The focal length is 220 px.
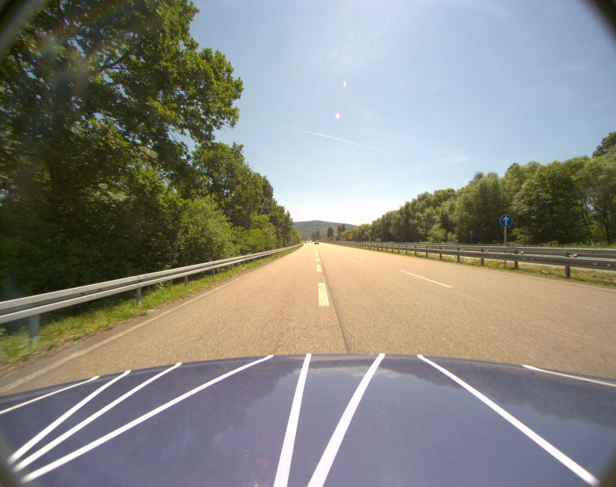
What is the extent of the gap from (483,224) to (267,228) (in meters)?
36.6

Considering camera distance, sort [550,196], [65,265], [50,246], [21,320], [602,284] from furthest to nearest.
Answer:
[550,196] > [602,284] > [50,246] > [65,265] > [21,320]

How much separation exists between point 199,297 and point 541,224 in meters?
40.5

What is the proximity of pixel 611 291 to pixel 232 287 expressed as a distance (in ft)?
37.4

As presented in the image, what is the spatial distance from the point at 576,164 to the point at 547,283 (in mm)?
43994

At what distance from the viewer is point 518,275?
28.7ft

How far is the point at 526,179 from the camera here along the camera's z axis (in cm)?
3707

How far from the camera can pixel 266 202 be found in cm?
3179

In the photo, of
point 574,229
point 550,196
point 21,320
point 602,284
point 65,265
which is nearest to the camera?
point 21,320

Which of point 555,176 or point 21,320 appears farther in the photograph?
point 555,176

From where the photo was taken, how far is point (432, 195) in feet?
203

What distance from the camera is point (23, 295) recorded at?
572 centimetres

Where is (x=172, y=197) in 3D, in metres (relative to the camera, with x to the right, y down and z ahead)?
(-8.01, -2.83, 12.70)

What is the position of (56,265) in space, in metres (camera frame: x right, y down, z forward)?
(-6.37, 0.48, 5.45)

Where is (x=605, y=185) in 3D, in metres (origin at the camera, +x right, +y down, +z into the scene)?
(41.68, -8.55, 30.44)

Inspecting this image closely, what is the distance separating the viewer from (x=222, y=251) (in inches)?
484

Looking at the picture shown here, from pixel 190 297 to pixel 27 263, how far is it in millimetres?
3595

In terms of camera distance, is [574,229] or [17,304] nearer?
[17,304]

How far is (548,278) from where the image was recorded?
26.2 ft

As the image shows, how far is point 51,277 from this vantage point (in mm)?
5114

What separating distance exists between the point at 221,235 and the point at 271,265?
194 inches

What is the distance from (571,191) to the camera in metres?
27.1

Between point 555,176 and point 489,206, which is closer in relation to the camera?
point 555,176
